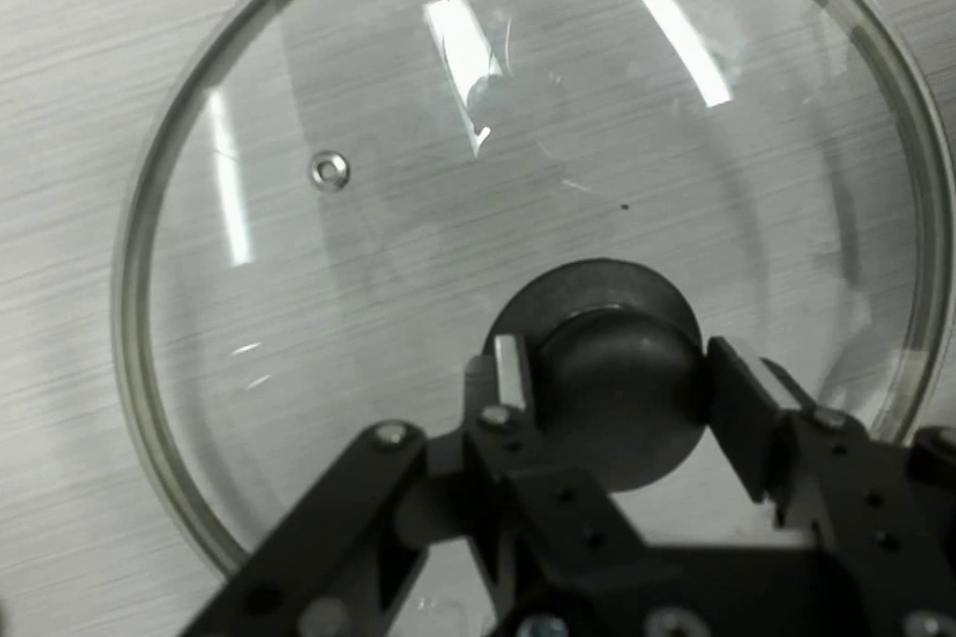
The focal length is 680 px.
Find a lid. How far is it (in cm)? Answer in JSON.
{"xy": [449, 127], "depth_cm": 23.4}
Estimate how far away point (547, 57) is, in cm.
23.0
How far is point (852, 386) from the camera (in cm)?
28.7
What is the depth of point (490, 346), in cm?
16.8
